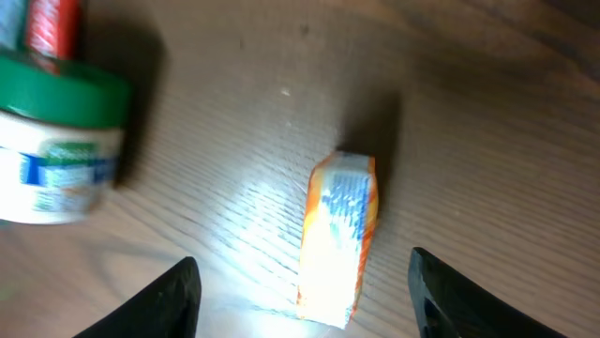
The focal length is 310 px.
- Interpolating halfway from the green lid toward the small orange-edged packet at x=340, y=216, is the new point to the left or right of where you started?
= right
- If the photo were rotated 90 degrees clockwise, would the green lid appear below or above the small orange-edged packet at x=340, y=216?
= above
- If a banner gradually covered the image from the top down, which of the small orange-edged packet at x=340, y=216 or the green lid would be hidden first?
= the green lid
